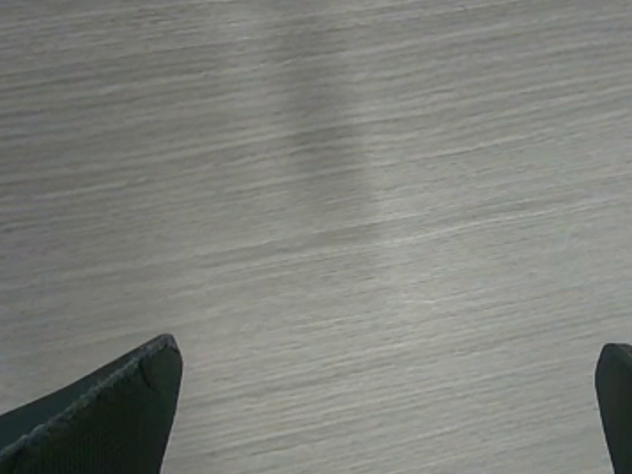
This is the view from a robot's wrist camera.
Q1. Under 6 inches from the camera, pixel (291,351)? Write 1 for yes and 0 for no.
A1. 0

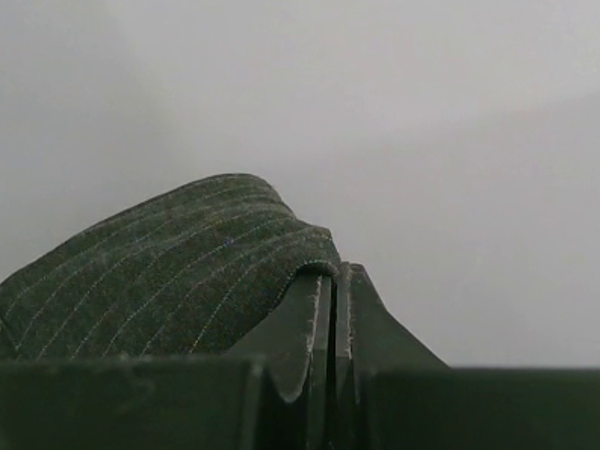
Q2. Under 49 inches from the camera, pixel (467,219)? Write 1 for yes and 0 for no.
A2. 1

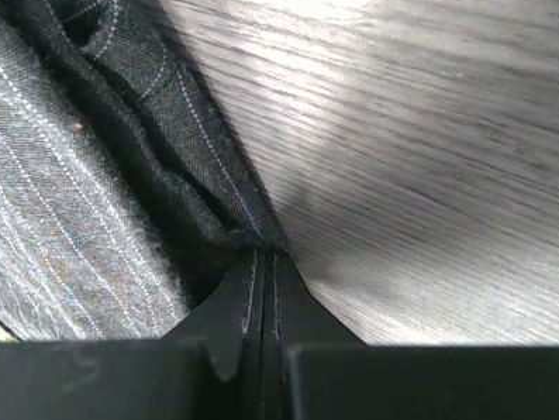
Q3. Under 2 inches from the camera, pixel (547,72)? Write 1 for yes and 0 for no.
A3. 0

